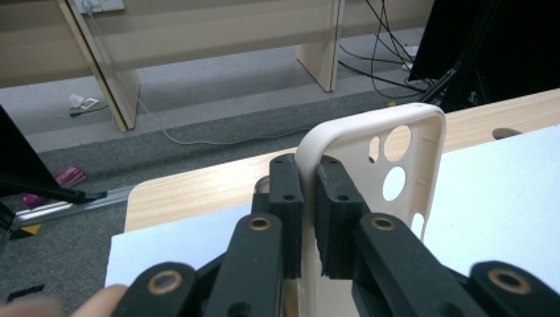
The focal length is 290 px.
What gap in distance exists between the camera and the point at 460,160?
1.200ft

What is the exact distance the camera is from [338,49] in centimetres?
163.1

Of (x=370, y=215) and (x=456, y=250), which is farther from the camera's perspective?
(x=456, y=250)

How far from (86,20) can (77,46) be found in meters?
0.133

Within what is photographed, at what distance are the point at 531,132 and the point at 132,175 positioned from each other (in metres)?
1.408

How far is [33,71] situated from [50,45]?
0.524ft

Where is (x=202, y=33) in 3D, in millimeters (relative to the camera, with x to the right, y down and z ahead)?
(-376, -613, 1397)

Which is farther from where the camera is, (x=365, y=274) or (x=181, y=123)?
(x=181, y=123)

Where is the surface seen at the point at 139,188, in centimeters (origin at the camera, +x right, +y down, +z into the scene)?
(-18.6, 3.9, 37.8)

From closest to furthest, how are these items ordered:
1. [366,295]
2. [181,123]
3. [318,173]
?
[366,295] → [318,173] → [181,123]

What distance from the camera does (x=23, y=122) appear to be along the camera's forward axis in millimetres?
1684

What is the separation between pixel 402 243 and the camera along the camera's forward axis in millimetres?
65

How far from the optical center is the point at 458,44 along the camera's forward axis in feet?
4.271

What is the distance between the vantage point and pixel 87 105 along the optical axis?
5.905ft

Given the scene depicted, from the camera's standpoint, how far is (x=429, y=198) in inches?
7.88

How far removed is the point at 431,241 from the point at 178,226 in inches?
10.18

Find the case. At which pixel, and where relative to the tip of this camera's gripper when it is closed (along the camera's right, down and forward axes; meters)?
[369, 141], offset (0.041, -0.017, 0.048)

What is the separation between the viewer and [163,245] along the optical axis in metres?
0.289
